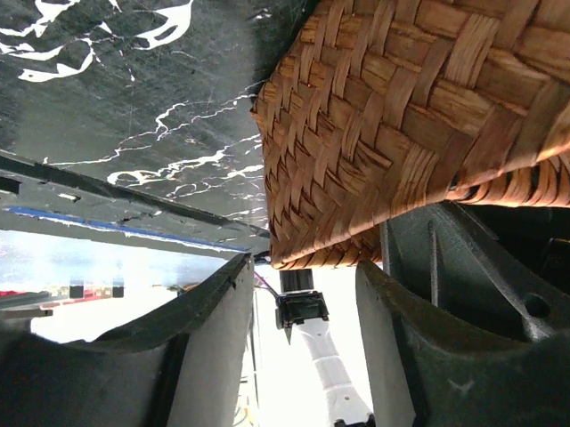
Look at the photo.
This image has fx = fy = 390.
Operator: Let me know the depth of the surface at column 384, row 305.
A. 92 mm
B. 50 mm
C. 170 mm
Robot: A. 92 mm
Operator: Depth check: is the surface at column 118, row 406 in front of the surface at column 468, row 98 from the camera's point of view?
A. Yes
B. No
Robot: A. Yes
Operator: Need the camera-distance difference: the surface at column 284, row 34 minus the surface at column 343, row 28. Answer in millimetres.
Robot: 23 mm
Operator: Estimate how far from the lens the surface at column 29, row 171 is.
A. 389 mm
B. 263 mm
Robot: B. 263 mm
Operator: Camera-to-surface at column 291, row 123 range?
A. 146 mm
B. 286 mm
C. 561 mm
Robot: A. 146 mm
Operator: How far is it from the surface at column 118, row 406 over to the surface at column 29, row 171?
A. 260 mm
B. 522 mm
Robot: A. 260 mm
